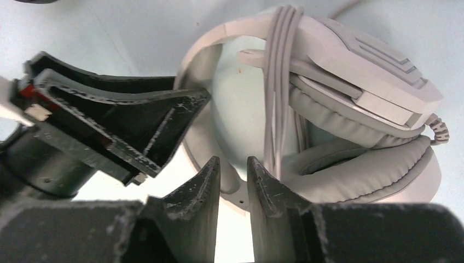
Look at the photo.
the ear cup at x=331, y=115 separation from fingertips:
65 millimeters.
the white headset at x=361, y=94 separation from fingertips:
83 millimeters.
